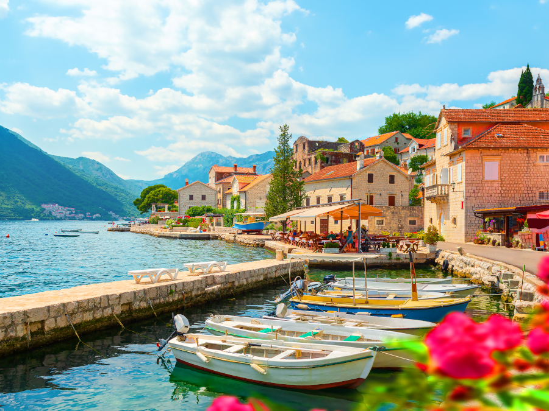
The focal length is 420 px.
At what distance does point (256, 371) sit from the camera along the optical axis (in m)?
8.31

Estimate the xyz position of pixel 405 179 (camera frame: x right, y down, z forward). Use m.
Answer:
(14.52, -2.92, 48.77)

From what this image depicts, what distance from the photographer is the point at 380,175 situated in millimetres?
46897

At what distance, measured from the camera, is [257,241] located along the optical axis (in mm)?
41753

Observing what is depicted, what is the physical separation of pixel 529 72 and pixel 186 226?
204 ft

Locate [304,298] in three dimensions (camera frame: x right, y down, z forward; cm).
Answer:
(90, 287, 1324)

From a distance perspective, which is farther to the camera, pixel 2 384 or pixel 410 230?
pixel 410 230

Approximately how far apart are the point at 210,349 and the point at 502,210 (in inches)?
982

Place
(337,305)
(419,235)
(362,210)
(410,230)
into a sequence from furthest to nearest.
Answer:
(410,230), (419,235), (362,210), (337,305)

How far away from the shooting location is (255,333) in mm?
9715

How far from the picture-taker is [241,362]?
8434 millimetres

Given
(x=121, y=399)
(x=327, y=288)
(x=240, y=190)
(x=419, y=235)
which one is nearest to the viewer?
(x=121, y=399)

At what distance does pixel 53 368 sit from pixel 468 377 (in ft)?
33.1

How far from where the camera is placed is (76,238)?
187ft

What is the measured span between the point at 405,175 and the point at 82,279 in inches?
1494

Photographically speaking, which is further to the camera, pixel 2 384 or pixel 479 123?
pixel 479 123

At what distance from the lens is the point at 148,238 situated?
57.0 metres

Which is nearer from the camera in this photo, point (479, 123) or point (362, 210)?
point (362, 210)

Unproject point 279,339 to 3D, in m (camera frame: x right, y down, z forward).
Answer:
(0.10, 2.95, 9.33)

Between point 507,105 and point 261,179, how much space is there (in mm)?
46857

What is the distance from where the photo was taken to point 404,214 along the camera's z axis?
43.4m

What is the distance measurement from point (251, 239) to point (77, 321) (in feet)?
105

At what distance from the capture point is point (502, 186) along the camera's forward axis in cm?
3078
